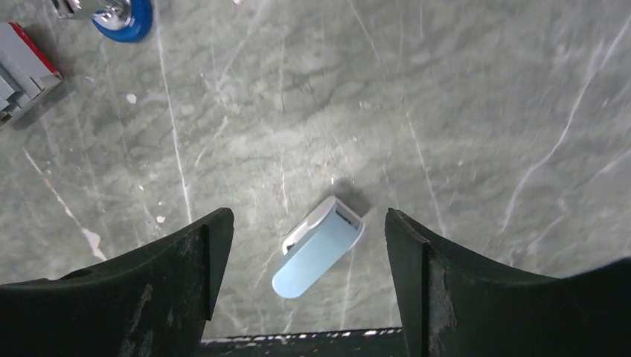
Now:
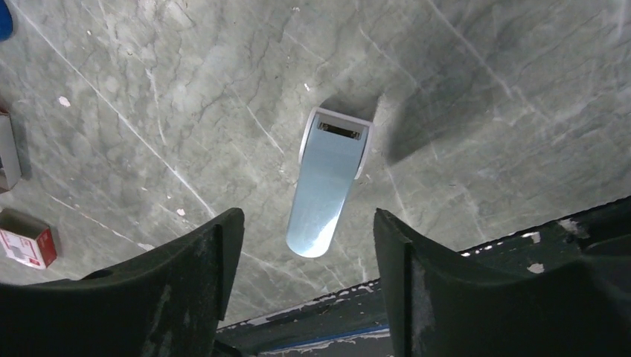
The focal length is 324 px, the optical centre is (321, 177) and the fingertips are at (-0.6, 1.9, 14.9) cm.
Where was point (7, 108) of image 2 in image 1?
[67, 75]
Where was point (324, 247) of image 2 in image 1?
[298, 292]
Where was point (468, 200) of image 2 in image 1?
[393, 292]
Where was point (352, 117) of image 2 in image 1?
[352, 212]
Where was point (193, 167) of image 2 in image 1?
[205, 191]
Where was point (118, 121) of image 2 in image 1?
[168, 133]
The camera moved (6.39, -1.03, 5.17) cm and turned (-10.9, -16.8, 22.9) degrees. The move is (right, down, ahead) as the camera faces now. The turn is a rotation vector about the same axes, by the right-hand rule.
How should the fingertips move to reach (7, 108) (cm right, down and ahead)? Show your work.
Same point in image 1: (67, 75)
Lens distortion: small
Without the rotation = (67, 75) rotated by (10.9, 16.8, -22.9) degrees = (159, 108)
Disparity in x = 159 - 7 = 152 px
Pixels from centre = 159 - 321 = -162 px
Depth = (focal length · move right - pixels from centre · move ahead) / disparity = (324 · 6.39 - (-162) · 5.17) / 152 = (2070.36 - (-837.54)) / 152 = 2907.9 / 152 = 19.1 cm
Right of the camera ≈ -18.7 cm
Down from the camera ≈ -4.1 cm
Offset = (right, down, depth) - fingertips = (-18.7, -4.1, 19.1) - (-0.6, 1.9, 14.9) = (-18.1, -6.0, 4.2) cm
Would the fingertips close on that exact spot? no
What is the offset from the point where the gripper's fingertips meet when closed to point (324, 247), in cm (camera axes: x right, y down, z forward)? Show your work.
Same point in image 1: (298, 292)
Lens distortion: small
Without the rotation = (298, 292) rotated by (10.9, 16.8, -22.9) degrees = (426, 212)
Disparity in x = 426 - 324 = 102 px
Pixels from centre = 426 - 321 = 105 px
Depth = (focal length · move right - pixels from centre · move ahead) / disparity = (324 · 6.39 - 105 · 5.17) / 102 = (2070.36 - 542.85) / 102 = 1527.51 / 102 = 15.0 cm
Right of the camera = (x - centre x) · depth / focal length = (324 - 321) · 15.0 / 324 = 0.1 cm
Down from the camera = (y - centre y) · depth / focal length = (247 - 177) · 15.0 / 324 = 3.2 cm
Offset = (right, down, depth) - fingertips = (0.1, 3.2, 15.0) - (-0.6, 1.9, 14.9) = (0.7, 1.3, 0.1) cm
Would the fingertips close on that exact spot? yes
